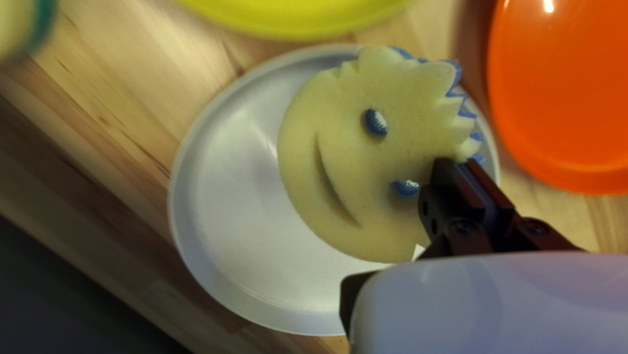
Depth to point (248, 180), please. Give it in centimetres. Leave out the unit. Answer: 26.9
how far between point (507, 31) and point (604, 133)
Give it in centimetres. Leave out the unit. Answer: 12.1
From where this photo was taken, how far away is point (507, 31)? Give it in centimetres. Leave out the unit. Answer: 23.0
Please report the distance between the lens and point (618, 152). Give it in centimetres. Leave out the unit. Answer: 27.6
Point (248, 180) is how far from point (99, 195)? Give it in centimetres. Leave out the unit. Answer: 11.5
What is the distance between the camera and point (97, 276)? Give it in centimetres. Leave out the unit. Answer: 30.9
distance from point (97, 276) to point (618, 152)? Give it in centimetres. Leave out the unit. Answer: 44.5
